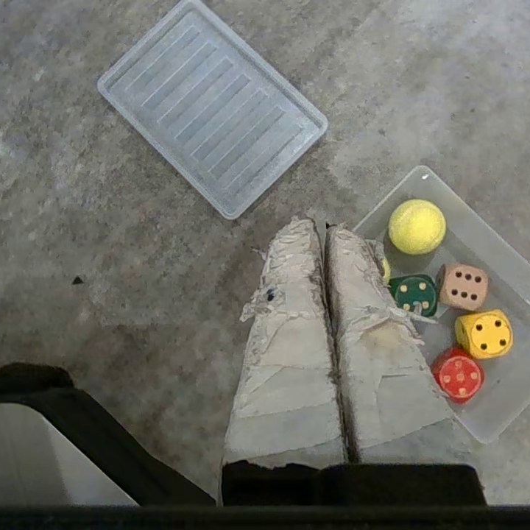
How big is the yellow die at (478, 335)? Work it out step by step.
Physical span ≈ 5.9 cm
Opposite edges: (457, 339), (511, 330)
Apparent span = sqrt((511 - 457)^2 + (339 - 330)^2) = 55 px
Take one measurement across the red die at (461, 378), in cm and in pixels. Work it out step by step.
Physical span ≈ 5.5 cm
Opposite edges: (439, 356), (475, 392)
Apparent span = sqrt((475 - 439)^2 + (392 - 356)^2) = 51 px
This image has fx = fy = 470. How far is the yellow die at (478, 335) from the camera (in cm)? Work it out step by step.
Distance = focal length * physical span / apparent span = 470 * 5.9 / 55 = 50.4 cm
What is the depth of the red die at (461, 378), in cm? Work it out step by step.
Distance = focal length * physical span / apparent span = 470 * 5.5 / 51 = 50.7 cm
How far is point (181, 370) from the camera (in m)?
0.595
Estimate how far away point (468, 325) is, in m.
0.527
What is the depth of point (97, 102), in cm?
64.1
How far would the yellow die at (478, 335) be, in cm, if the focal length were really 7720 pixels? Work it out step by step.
Distance = focal length * physical span / apparent span = 7720 * 5.9 / 55 = 828.1 cm
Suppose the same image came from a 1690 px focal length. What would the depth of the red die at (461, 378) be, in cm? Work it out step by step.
Distance = focal length * physical span / apparent span = 1690 * 5.5 / 51 = 182.3 cm
